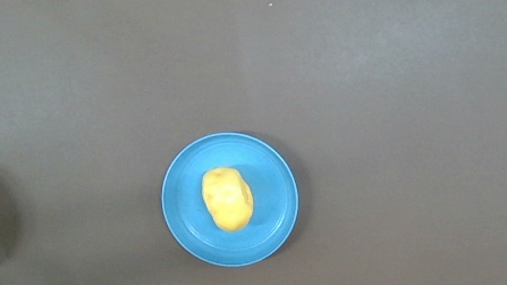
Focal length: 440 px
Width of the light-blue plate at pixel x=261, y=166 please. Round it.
about 20cm
